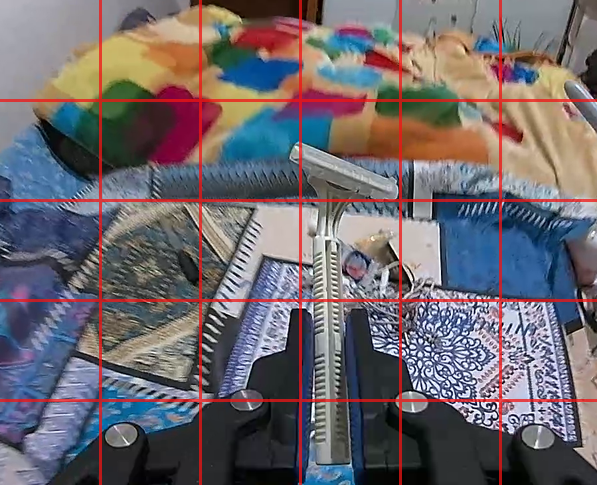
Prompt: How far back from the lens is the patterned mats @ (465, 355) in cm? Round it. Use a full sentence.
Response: From where the picture was taken, the patterned mats @ (465, 355) are about 34cm away.

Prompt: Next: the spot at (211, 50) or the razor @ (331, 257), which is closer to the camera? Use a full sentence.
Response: Between the spot at (211, 50) and the razor @ (331, 257), the one that comes first in depth is the razor @ (331, 257).

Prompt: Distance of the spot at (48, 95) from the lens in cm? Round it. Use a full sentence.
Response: In this image, the depth of the spot at (48, 95) is roughly 64cm.

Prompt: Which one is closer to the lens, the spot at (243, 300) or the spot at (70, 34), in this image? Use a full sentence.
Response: In this photo, of the spot at (243, 300) and the spot at (70, 34), the one closer to the camera is the spot at (243, 300).

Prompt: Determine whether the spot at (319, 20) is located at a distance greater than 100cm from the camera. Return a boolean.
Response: True

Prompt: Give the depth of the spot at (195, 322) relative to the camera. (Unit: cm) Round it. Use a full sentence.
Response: Looking through the camera, the spot at (195, 322) is about 37cm away.

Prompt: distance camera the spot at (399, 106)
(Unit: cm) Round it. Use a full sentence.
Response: The distance from the camera to the spot at (399, 106) comes out to 58cm.

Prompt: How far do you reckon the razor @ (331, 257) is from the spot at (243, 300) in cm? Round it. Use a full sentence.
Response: Measured in 3D, the distance from the razor @ (331, 257) to the spot at (243, 300) is 26cm.

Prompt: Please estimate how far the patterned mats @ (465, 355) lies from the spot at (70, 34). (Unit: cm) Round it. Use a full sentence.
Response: distance from the patterned mats @ (465, 355) to the spot at (70, 34) is roughly 185cm

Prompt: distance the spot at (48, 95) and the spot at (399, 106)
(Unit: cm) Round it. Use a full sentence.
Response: From the spot at (48, 95) to the spot at (399, 106) it is 64cm.

